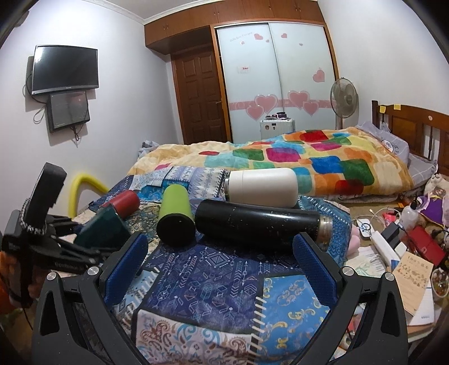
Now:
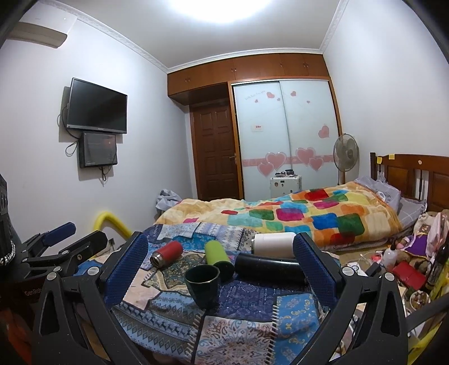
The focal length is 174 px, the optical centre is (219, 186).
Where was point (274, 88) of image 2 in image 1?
[262, 30]
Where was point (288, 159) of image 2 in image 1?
[279, 102]
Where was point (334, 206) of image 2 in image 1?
[336, 148]
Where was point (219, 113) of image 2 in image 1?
[203, 58]
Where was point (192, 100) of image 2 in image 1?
[172, 48]
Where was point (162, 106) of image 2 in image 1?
[140, 57]
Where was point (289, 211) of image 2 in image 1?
[282, 151]
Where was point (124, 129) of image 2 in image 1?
[95, 83]
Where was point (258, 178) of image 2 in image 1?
[247, 121]
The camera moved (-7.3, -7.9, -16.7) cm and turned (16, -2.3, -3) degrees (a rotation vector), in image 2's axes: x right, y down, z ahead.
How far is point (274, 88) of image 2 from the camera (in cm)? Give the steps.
Match in image 1: (262, 30)
Lens distortion: too large to triangulate
Depth by eye ≈ 210.3 cm
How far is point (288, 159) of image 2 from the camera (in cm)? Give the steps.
Match in image 1: (279, 102)
Lens distortion: too large to triangulate
Depth by eye ≈ 221.9 cm
